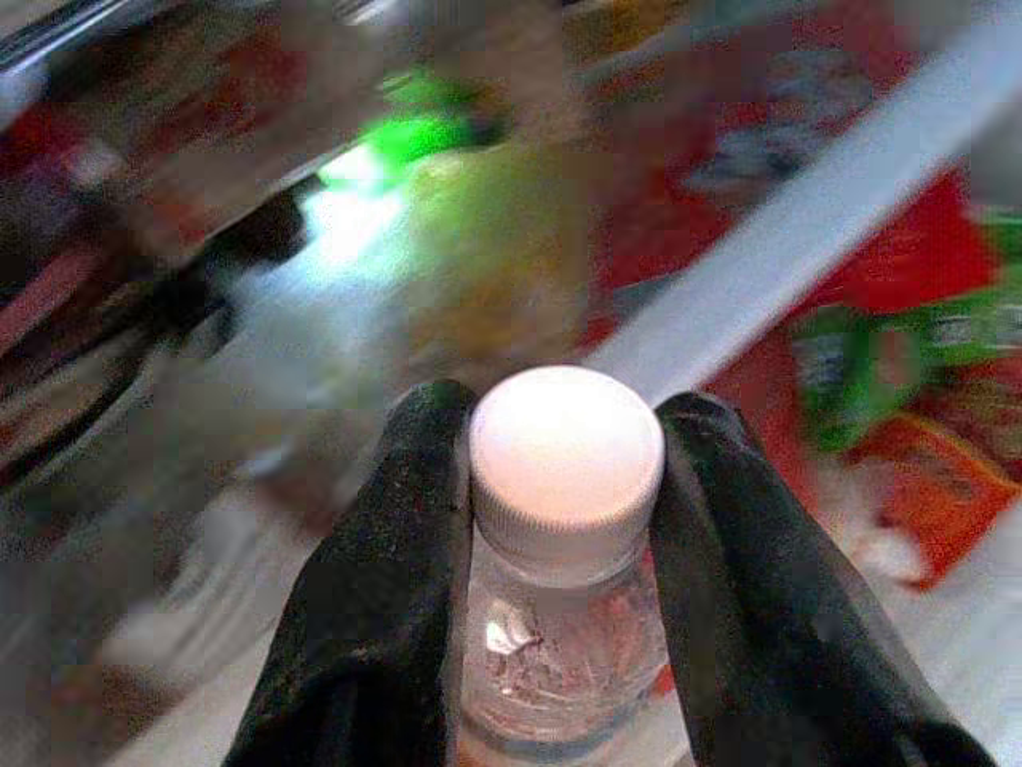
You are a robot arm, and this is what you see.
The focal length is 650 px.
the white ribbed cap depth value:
9 centimetres
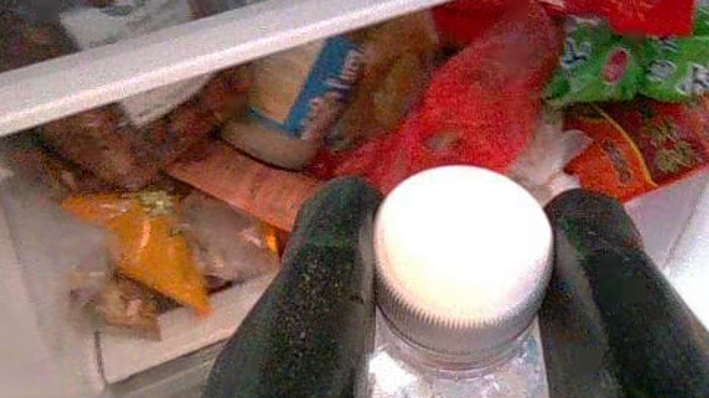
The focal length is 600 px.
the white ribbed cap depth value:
8 centimetres
